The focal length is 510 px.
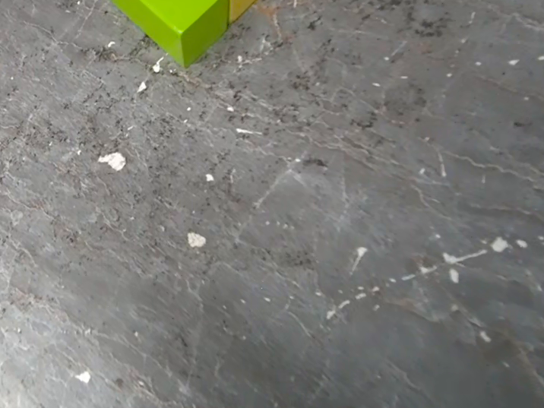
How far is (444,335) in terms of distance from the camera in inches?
8.96

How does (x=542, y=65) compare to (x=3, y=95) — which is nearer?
(x=3, y=95)

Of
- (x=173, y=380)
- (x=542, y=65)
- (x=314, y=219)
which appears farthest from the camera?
(x=542, y=65)

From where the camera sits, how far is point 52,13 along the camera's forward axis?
0.826 feet

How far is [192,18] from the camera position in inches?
8.80

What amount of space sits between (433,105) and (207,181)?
101 millimetres

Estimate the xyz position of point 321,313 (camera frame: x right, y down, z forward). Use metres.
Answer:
(0.016, 0.039, 0.225)

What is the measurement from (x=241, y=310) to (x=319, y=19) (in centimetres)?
13.5

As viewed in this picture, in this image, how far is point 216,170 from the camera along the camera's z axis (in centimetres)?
23.6

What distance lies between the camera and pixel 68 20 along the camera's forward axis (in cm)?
25.2

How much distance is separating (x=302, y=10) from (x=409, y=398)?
16.2 cm

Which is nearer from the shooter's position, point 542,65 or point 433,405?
point 433,405

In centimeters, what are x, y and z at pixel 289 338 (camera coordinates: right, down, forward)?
(0.4, 4.9, 22.1)

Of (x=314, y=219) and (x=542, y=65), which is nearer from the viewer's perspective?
(x=314, y=219)

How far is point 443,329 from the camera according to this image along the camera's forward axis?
22.8 cm

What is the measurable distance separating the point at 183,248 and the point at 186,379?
0.049m

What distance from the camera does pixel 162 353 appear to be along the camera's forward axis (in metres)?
0.213

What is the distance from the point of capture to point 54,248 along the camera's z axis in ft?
0.719

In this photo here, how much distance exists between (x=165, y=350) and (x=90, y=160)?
0.286 feet

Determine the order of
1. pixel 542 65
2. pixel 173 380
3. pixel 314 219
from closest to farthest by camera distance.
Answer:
pixel 173 380
pixel 314 219
pixel 542 65

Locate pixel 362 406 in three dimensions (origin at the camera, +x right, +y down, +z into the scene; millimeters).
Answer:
(28, 68, 217)

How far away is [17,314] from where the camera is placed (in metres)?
0.210

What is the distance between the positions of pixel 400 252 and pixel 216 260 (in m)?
0.071
